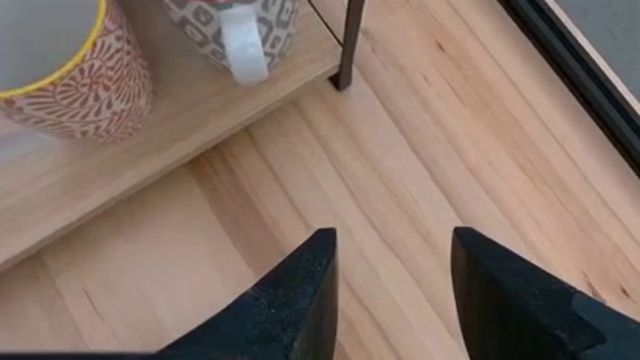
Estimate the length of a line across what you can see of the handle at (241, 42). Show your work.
True span ≈ 3.9 cm
Opposite edges: (234, 6), (251, 85)
Apparent span = √((251 − 234)² + (85 − 6)²) = 81 px
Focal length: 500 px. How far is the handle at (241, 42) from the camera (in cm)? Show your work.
Distance from the camera = focal length × true span / apparent span = 500 × 3.9 / 81 = 24.1 cm
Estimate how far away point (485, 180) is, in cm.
37.0
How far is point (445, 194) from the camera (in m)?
0.365
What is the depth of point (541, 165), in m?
0.376
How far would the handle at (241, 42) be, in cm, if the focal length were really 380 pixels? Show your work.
Distance from the camera = focal length × true span / apparent span = 380 × 3.9 / 81 = 18.3 cm
